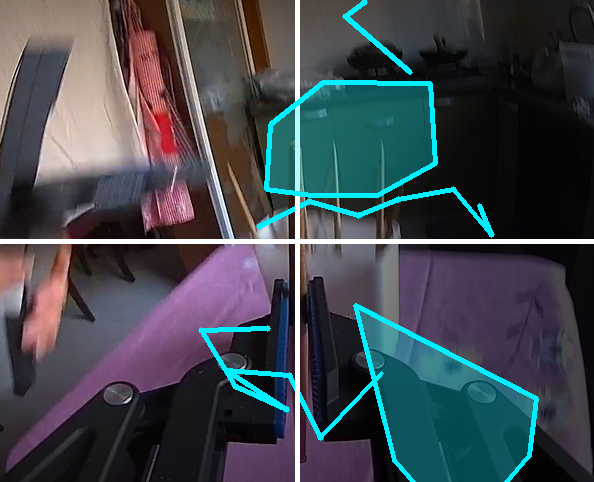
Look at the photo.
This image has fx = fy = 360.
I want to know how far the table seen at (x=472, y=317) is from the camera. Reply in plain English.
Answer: The distance between the lens and the table seen at (x=472, y=317) is 41 centimeters.
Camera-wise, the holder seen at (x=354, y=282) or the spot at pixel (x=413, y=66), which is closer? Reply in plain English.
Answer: Of the holder seen at (x=354, y=282) and the spot at pixel (x=413, y=66), nearest the camera position is the holder seen at (x=354, y=282).
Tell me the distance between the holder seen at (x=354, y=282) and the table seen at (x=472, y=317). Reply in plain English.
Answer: In the real scene, the holder seen at (x=354, y=282) and the table seen at (x=472, y=317) are separated by 20 centimeters, point to point.
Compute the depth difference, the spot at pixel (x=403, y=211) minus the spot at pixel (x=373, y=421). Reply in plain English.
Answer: The spot at pixel (x=403, y=211) is farther from the camera than the spot at pixel (x=373, y=421) by 189 centimeters.
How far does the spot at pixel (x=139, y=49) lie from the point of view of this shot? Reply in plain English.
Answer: The spot at pixel (x=139, y=49) is at a depth of 114 centimeters.
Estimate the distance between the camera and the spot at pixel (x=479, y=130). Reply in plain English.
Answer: The distance between the camera and the spot at pixel (x=479, y=130) comes out to 163 centimeters.
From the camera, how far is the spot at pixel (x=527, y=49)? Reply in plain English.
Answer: Relative to the camera, the spot at pixel (x=527, y=49) sits at a depth of 166 centimeters.
